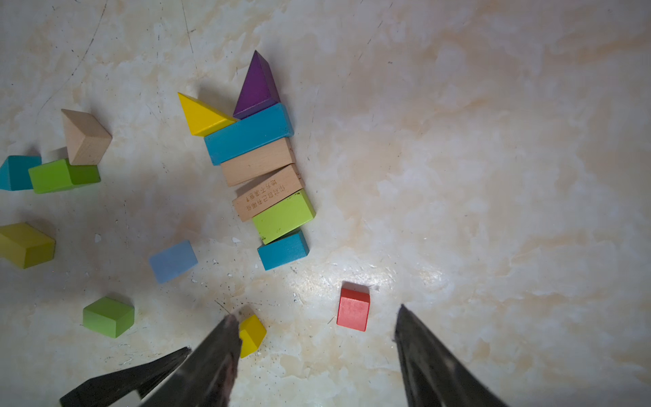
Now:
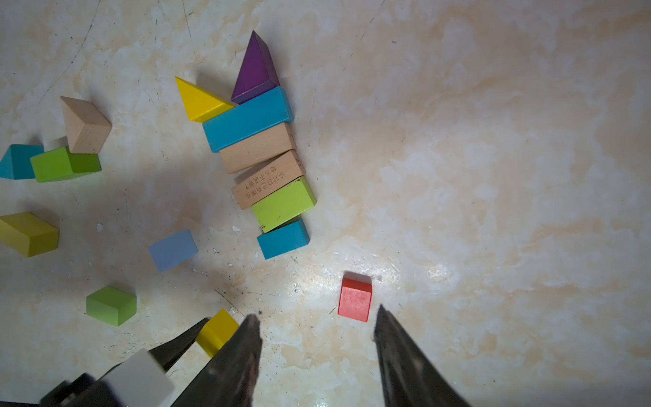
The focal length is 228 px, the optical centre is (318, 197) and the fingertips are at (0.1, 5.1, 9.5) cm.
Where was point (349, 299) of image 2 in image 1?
[347, 309]
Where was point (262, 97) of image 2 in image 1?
[263, 113]
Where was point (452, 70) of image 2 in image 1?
[445, 90]
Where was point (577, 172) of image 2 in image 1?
[562, 187]
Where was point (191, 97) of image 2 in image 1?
[193, 112]
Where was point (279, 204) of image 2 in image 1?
[279, 216]
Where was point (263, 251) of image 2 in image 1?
[263, 262]
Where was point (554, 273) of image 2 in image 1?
[543, 283]
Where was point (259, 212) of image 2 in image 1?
[260, 224]
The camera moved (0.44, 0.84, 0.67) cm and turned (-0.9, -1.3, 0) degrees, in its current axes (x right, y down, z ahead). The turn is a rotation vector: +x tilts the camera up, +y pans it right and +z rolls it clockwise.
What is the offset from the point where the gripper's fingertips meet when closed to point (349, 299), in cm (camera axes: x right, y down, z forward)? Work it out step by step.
Same point in image 1: (347, 309)
Lens distortion: small
With the camera's turn undone = (347, 309) rotated by (0.9, 1.3, 0) degrees = (352, 305)
Parallax in y = 305 - 299 = 6 px, too small to triangulate
Depth by eye ~ 22.6 cm
Right of the camera ~ 3.0 cm
Down from the camera ~ 9.4 cm
Offset = (right, down, depth) - fingertips = (3.0, 9.4, 22.6) - (0.1, 5.1, 9.5) = (2.9, 4.3, 13.1) cm
Is that point where the fingertips would close? no
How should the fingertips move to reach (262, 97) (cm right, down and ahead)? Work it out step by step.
Same point in image 1: (263, 113)
Lens distortion: small
With the camera's turn undone = (263, 113) rotated by (0.9, 1.3, 0) degrees = (268, 109)
Parallax in y = 109 - 97 = 12 px
Pixels from centre = 109 - 197 = -88 px
Depth = (focal length * move down - pixels from centre * move ahead) / parallax = (228 * 0.84 - (-88) * 0.67) / 12 = (191.52 - (-58.96)) / 12 = 250.48 / 12 = 20.9 cm
Right of the camera ~ -5.2 cm
Down from the camera ~ -8.6 cm
Offset = (right, down, depth) - fingertips = (-5.2, -8.6, 20.9) - (0.1, 5.1, 9.5) = (-5.3, -13.7, 11.4) cm
Is that point where the fingertips would close? no
